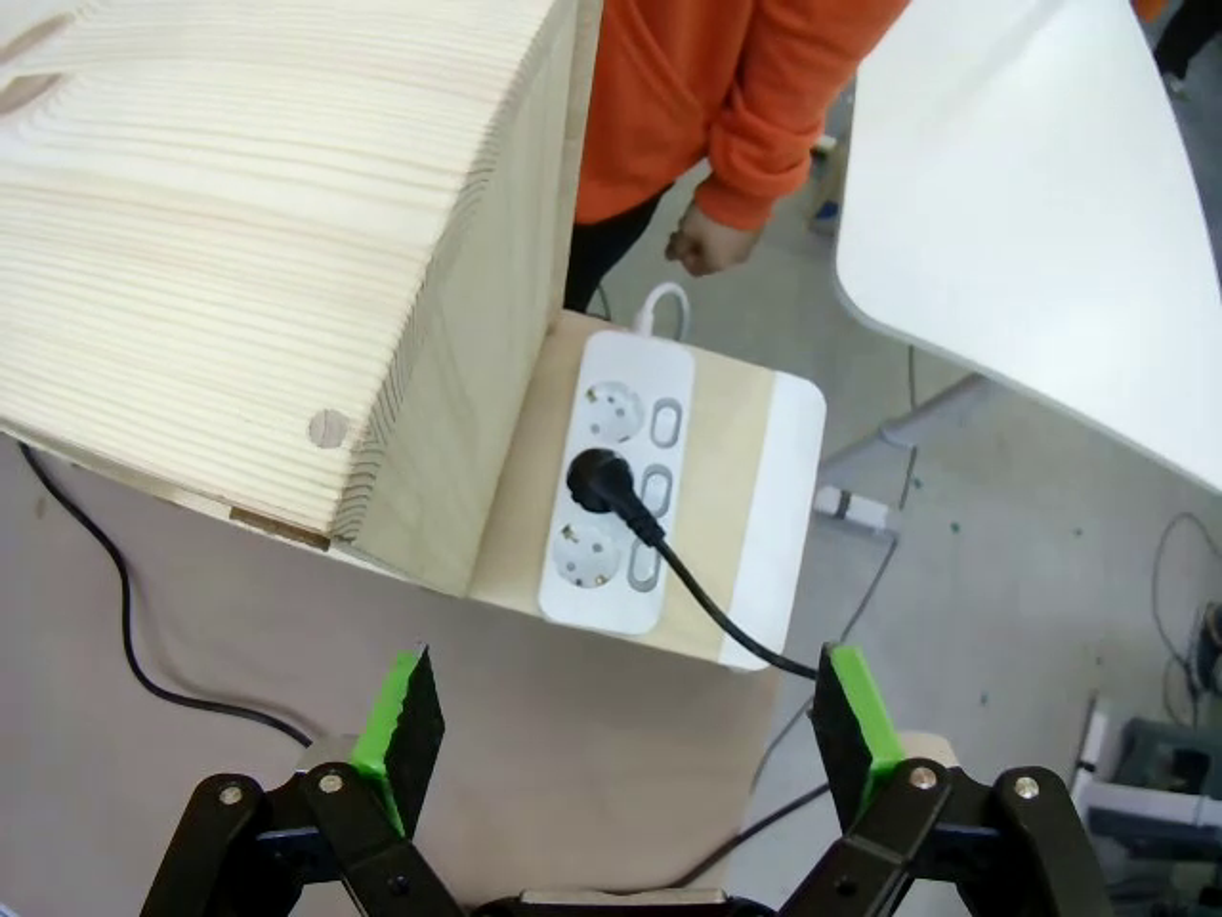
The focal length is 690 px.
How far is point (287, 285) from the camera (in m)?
0.133
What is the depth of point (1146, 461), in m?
1.622
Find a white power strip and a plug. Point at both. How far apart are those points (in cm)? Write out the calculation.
White power strip: at (604, 581), depth ≈ 41.0 cm
Plug: at (600, 472), depth ≈ 36.3 cm
Gap in the image plane ≈ 6.5 cm
Depth gap = 41.0 - 36.3 = 4.7 cm
Total distance = √(gap in the image plane² + depth gap²) = √(6.5² + 4.7²) = 8.0 cm
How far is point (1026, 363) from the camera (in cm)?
57.8
